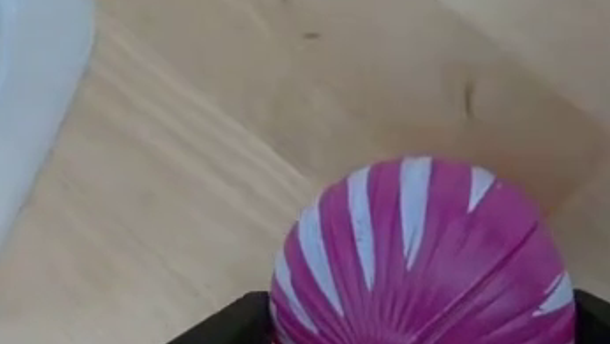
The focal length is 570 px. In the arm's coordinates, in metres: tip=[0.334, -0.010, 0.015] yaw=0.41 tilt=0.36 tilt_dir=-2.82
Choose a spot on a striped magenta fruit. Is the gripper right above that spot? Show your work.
Striped magenta fruit: pixel (424, 309)
Going straight down, the gripper lands at: (413, 314)
Error right in the image ≈ 0.007 m
Error up in the image ≈ 0.011 m
Image right, in the arm's axes = (cos(yaw), sin(yaw)) = (cos(0.41), sin(0.41)) = (0.917, 0.399)
Image up, in the arm's axes = (-sin(yaw), cos(yaw)) = (-0.399, 0.917)
Move = error right × image right + error up × image up = 0.007 × (0.917, 0.399) + 0.011 × (-0.399, 0.917) = (0.002, 0.013) m
Goal = tip + move = (0.334, -0.010) + (0.002, 0.013) = (0.336, 0.003) m
Distance to move = √(0.002² + 0.013²) = 0.013 m
Lined up (within 0.02 m)? 0.013 < 0.02, so yes
